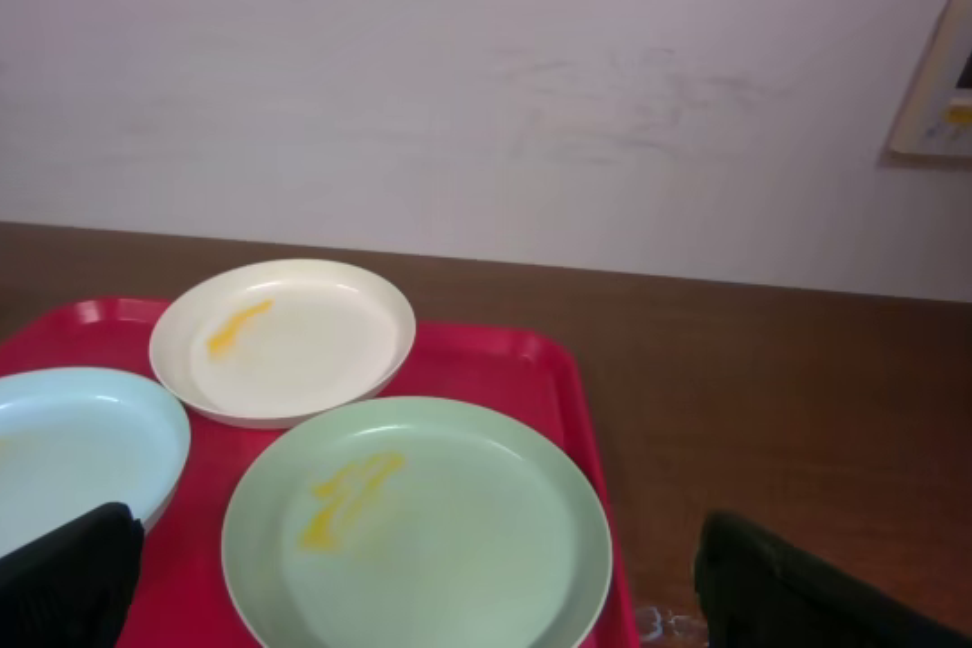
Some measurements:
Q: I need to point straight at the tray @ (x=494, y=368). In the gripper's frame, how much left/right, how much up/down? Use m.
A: 0.057 to the right; 0.141 down
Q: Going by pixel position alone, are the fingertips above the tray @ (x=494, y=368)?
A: no
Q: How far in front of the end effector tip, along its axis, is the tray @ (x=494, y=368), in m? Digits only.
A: 0.311
